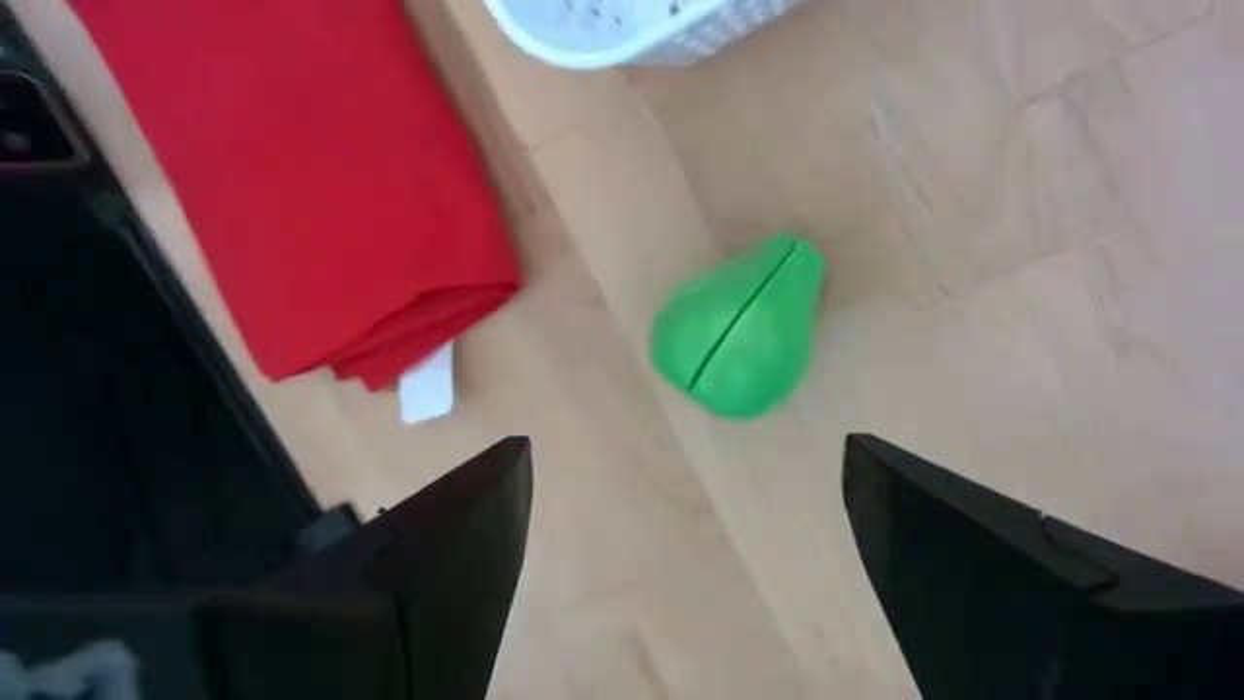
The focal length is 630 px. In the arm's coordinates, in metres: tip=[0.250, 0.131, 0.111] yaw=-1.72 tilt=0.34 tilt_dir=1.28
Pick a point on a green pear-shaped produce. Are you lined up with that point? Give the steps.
Green pear-shaped produce: at (735, 319)
Spot straight below the gripper: (753, 333)
Error right in the picture ≈ -0.006 m
Error up in the picture ≈ 0.004 m
Picture right, in the arm's axes = (cos(yaw), sin(yaw)) = (cos(-1.72), sin(-1.72)) = (-0.149, -0.989)
Picture up, in the arm's axes = (-sin(yaw), cos(yaw)) = (0.989, -0.149)
Move = error right * picture right + error up * picture up = -0.006 * (-0.149, -0.989) + 0.004 * (0.989, -0.149) = (0.005, 0.005) m
New position = tip + move = (0.250, 0.131) + (0.005, 0.005) = (0.255, 0.136) m
Length of the move = sqrt(0.005^2 + 0.005^2) = 0.007 m
Lined up (within 0.02 m)? 0.007 < 0.02, so yes
